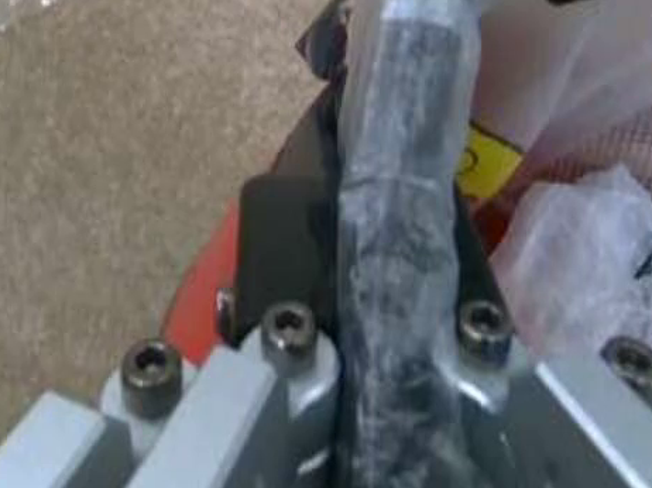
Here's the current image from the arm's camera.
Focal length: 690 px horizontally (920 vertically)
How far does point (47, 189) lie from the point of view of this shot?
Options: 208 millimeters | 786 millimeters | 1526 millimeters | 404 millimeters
404 millimeters
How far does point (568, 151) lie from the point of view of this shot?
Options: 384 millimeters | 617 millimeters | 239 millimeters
239 millimeters
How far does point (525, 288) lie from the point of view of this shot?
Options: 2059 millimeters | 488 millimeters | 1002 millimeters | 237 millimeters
237 millimeters
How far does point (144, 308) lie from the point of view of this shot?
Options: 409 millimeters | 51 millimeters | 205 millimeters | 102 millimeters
409 millimeters
